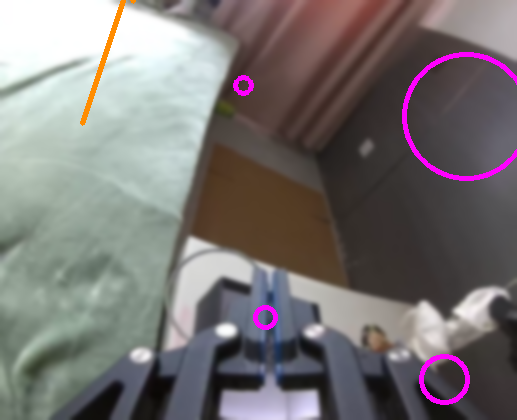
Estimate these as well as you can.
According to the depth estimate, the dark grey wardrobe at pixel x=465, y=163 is 0.77 m from the camera.
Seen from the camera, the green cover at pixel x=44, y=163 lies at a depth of 0.24 m.
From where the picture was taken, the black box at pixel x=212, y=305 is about 0.21 m away.
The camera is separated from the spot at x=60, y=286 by 0.18 m.
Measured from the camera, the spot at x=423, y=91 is 1.07 m away.
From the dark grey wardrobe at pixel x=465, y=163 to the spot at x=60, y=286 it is 1.11 m.
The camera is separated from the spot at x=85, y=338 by 0.17 m.
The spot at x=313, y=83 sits 1.44 m from the camera.
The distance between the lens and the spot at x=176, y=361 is 0.07 m.
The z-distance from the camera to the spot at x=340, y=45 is 1.27 m.
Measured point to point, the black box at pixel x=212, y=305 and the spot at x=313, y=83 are 1.51 m apart.
